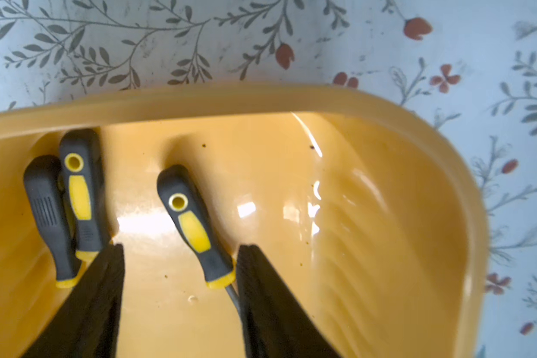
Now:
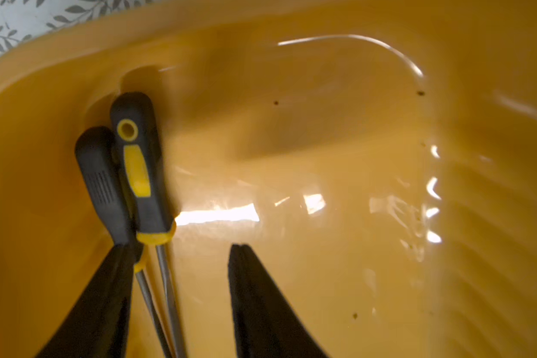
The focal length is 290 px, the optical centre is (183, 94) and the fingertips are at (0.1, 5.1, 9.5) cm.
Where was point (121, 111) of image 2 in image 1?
[70, 146]
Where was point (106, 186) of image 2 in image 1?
[50, 210]
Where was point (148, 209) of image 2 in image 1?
[88, 230]
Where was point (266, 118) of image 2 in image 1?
[195, 156]
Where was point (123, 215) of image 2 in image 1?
[64, 235]
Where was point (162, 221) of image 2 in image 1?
[100, 241]
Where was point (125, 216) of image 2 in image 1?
[66, 236]
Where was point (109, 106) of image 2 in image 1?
[59, 140]
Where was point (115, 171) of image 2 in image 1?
[60, 196]
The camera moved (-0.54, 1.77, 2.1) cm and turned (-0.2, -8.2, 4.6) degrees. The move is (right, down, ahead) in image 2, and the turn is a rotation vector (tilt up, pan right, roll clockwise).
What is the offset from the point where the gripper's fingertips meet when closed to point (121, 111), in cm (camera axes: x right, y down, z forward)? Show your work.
Same point in image 1: (70, 146)
Lens distortion: small
With the camera's turn undone = (70, 146) rotated by (0.2, 8.2, -4.6) degrees = (120, 150)
Disparity in y = 150 - 111 = 39 px
Pixels from centre = 150 - 94 = 56 px
Depth = (focal length × move down - pixels from centre × move ahead) / disparity = (290 × 1.77 - 56 × 2.1) / 39 = (513.3 - 117.6) / 39 = 395.7 / 39 = 10.1 cm
Right of the camera = (x - centre x) × depth / focal length = (121 - 183) × 10.1 / 290 = -2.2 cm
Down from the camera = (y - centre y) × depth / focal length = (111 - 94) × 10.1 / 290 = 0.6 cm
Offset = (right, down, depth) - fingertips = (-2.2, 0.6, 10.1) - (0.1, 5.1, 9.5) = (-2.3, -4.5, 0.6) cm
Between the fingers? no
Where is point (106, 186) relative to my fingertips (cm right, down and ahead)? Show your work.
Same point in image 1: (50, 210)
Lens distortion: small
With the camera's turn undone = (50, 210) rotated by (0.2, 8.2, -4.6) degrees = (107, 211)
Disparity in y = 211 - 186 = 25 px
Pixels from centre = 211 - 94 = 117 px
Depth = (focal length × move down - pixels from centre × move ahead) / disparity = (290 × 1.77 - 117 × 2.1) / 25 = (513.3 - 245.7) / 25 = 267.6 / 25 = 10.7 cm
Right of the camera ≈ -2.9 cm
Down from the camera ≈ 3.2 cm
Offset = (right, down, depth) - fingertips = (-2.9, 3.2, 10.7) - (0.1, 5.1, 9.5) = (-3.0, -1.9, 1.2) cm
Between the fingers? no
